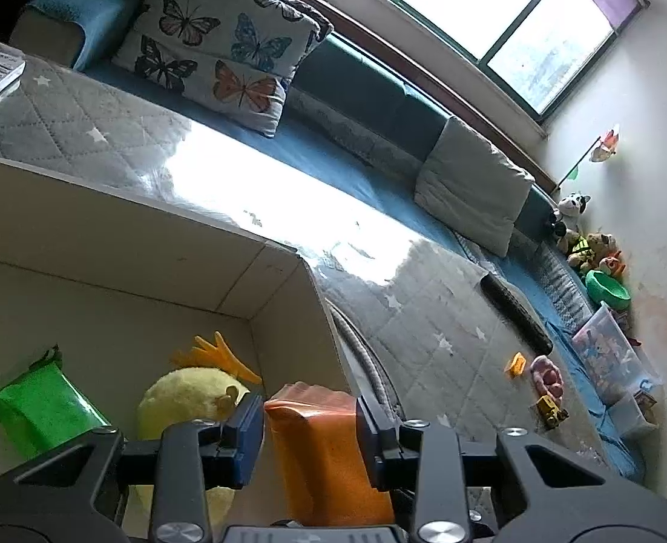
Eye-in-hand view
1. Find the depth of the spot at pixel (223, 46). Use metres.
Estimated at 1.33 m.
2. Compute the depth of the spot at pixel (306, 97) in camera coordinates. Use metres.
The depth is 1.71 m.
3. Check whether the distance from the camera to the spot at pixel (488, 401) is below 1 m. (yes/no)
Yes.
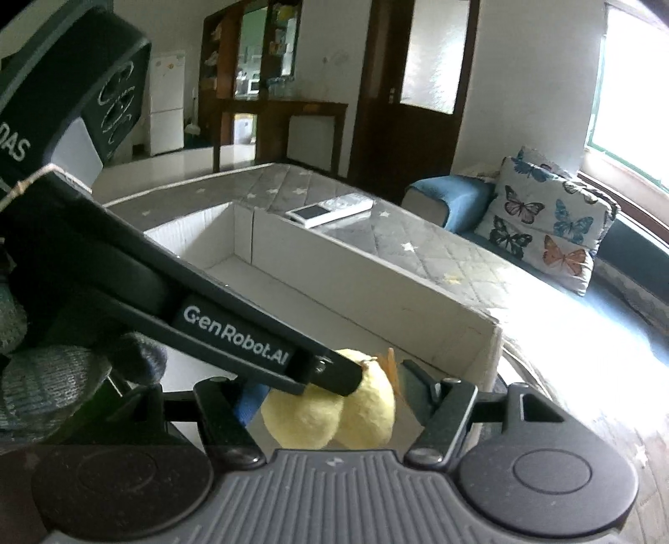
4. Find the depth of the spot at pixel (343, 484). Use metres.
Estimated at 0.05 m.
5. Compute the depth of the spot at pixel (284, 226) in camera coordinates. Use metres.
The depth is 0.28 m.
6. Check whether the distance from the camera to the spot at pixel (504, 103) is below 0.8 m. (yes/no)
No.
